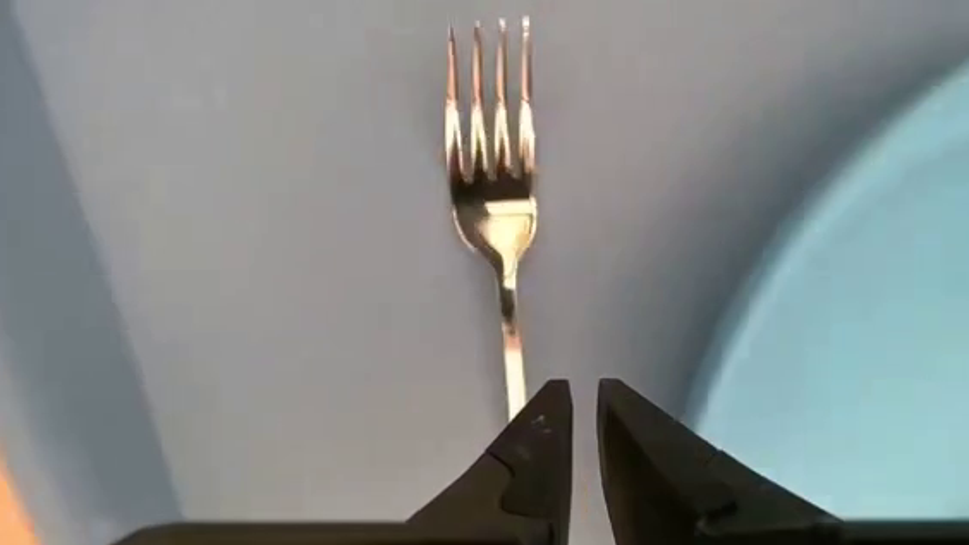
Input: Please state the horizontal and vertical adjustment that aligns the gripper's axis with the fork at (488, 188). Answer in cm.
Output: Left: 2.1 cm, then up: 3.8 cm
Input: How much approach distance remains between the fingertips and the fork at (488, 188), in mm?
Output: ~44 mm
